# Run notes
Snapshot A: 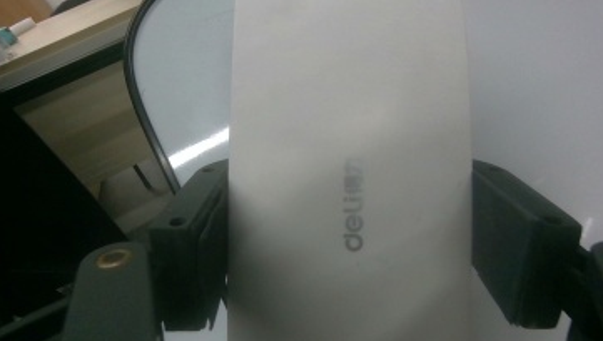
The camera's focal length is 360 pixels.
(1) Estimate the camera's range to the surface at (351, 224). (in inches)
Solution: 3.4 inches
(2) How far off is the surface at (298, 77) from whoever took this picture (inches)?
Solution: 3.6 inches
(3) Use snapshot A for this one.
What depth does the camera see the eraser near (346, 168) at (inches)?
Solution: 3.5 inches
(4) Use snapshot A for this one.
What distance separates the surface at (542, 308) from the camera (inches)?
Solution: 2.8 inches
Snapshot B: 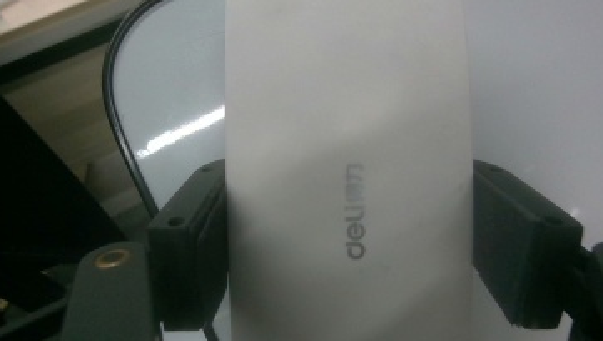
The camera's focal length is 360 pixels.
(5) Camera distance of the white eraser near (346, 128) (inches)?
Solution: 3.5 inches
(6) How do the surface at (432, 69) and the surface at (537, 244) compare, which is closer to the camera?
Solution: the surface at (537, 244)
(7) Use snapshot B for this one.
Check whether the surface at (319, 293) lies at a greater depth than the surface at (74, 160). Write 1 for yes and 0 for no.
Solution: 0
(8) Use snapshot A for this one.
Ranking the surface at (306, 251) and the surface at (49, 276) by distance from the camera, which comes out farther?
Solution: the surface at (49, 276)
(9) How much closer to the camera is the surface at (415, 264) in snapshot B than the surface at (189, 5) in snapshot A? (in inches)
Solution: 1.2 inches
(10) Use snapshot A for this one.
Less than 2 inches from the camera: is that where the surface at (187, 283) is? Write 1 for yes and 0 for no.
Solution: 0
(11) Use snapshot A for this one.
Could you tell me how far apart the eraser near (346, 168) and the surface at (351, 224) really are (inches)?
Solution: 0.5 inches
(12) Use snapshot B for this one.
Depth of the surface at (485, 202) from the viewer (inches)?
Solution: 3.3 inches
